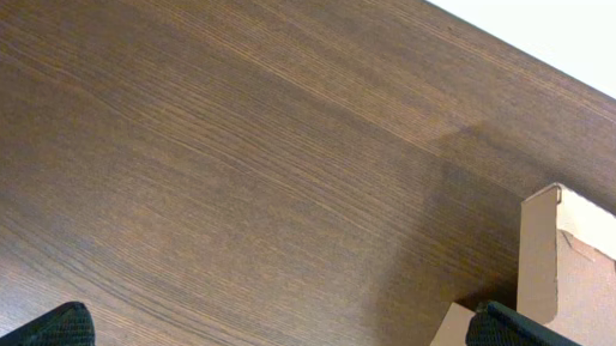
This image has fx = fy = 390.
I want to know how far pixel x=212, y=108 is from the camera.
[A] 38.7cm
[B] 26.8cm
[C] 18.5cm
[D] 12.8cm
A
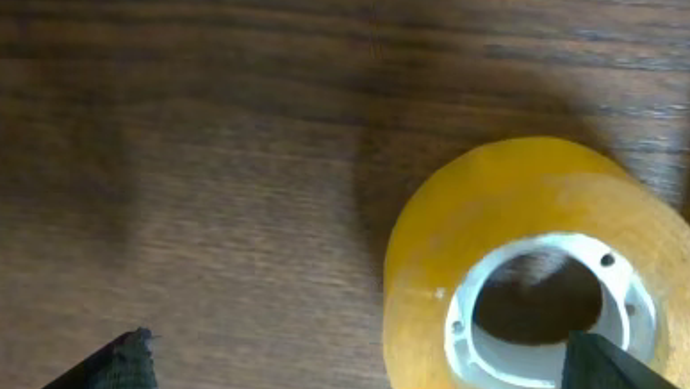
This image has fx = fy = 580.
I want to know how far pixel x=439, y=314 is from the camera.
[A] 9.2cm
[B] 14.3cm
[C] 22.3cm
A
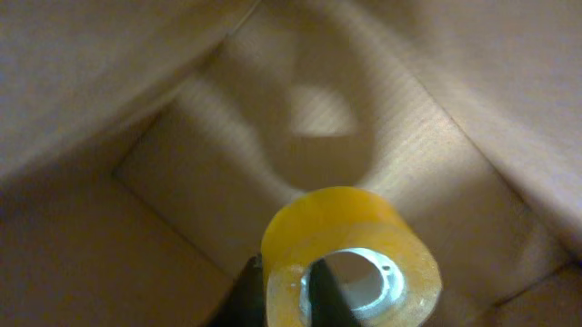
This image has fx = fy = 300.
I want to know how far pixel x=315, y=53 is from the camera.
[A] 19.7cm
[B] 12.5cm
B
